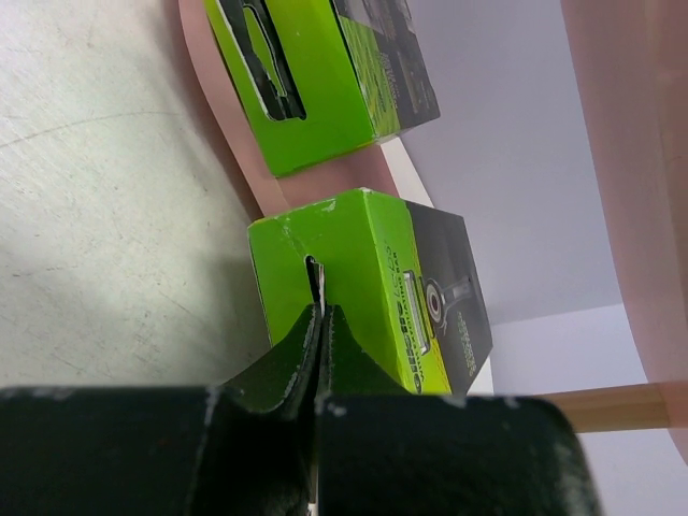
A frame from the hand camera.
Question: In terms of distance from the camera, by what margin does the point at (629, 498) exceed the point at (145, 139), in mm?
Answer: 398

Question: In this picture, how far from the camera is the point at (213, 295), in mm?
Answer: 187

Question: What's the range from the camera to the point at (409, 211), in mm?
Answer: 185

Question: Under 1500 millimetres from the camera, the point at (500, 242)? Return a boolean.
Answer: True

